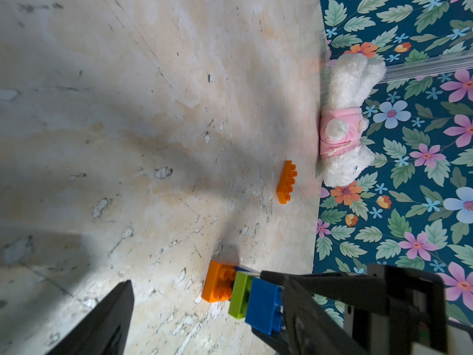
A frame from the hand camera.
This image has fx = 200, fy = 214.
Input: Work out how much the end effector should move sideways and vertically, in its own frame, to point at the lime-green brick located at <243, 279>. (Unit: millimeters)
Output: It's 27 mm right and 58 mm down.
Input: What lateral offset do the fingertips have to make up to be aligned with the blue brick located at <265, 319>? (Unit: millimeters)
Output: Best guess: 39 mm right.
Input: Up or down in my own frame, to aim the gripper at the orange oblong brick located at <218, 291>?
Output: You'd move down.
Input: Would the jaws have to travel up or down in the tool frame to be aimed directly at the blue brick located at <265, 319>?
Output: Shift down.
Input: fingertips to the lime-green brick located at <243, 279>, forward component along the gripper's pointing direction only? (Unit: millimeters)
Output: Looks like 51 mm.
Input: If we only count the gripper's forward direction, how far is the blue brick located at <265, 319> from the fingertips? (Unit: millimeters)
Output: The blue brick located at <265, 319>: 21 mm.
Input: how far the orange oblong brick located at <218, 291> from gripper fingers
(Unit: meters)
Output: Around 0.094 m, I'd say.
